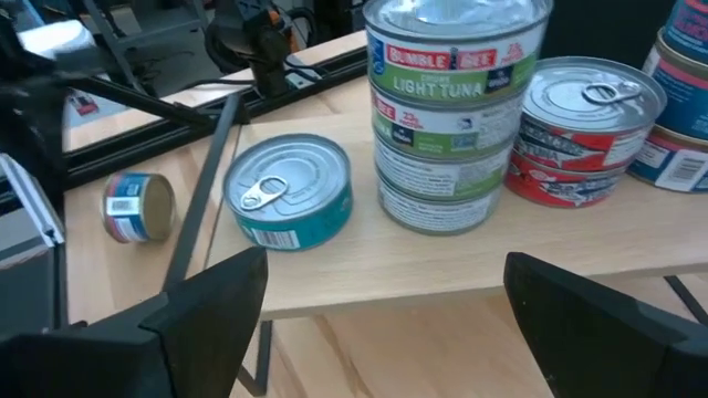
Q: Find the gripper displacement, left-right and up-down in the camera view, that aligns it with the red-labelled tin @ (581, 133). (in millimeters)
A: right: 113 millimeters and up: 22 millimeters
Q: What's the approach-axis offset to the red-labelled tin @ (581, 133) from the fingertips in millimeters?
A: 99 millimeters
